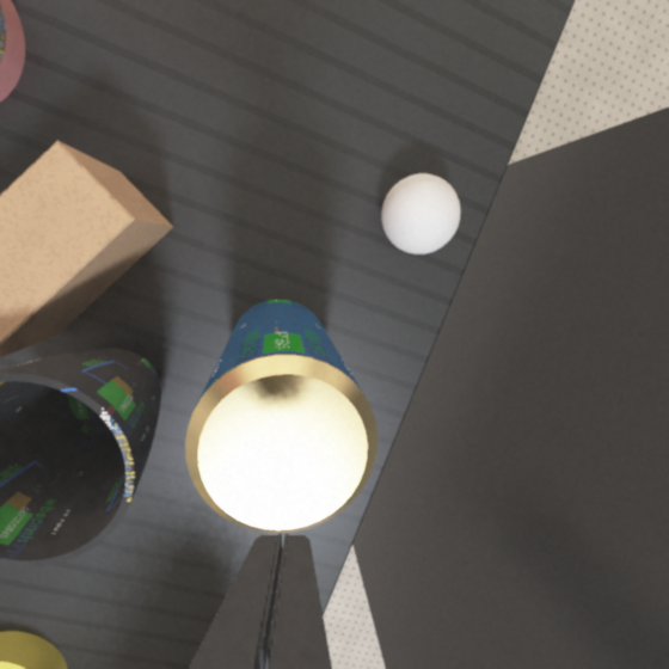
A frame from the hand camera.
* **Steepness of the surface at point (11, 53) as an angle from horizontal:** 90°
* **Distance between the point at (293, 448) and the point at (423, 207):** 14 centimetres
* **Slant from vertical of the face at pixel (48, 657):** 0°
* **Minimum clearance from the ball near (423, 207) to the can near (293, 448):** 6 centimetres
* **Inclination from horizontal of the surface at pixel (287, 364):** 45°
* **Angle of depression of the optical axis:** 76°
